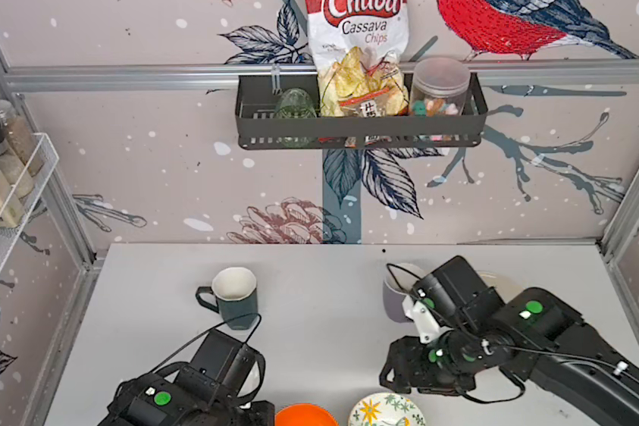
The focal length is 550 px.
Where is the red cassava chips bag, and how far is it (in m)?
(357, 0), 0.804 m
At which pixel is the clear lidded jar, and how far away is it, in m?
(440, 83), 0.830 m
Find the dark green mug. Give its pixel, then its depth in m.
(236, 290), 1.057 m
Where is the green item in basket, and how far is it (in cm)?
(295, 101), 94.8 cm
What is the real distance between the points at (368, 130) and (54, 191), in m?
0.661
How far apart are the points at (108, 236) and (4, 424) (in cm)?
45.8
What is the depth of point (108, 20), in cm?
89.9
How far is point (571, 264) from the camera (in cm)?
122.9
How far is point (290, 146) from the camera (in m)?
0.897
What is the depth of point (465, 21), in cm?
92.0
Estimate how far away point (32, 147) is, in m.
0.882
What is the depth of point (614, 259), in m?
1.267
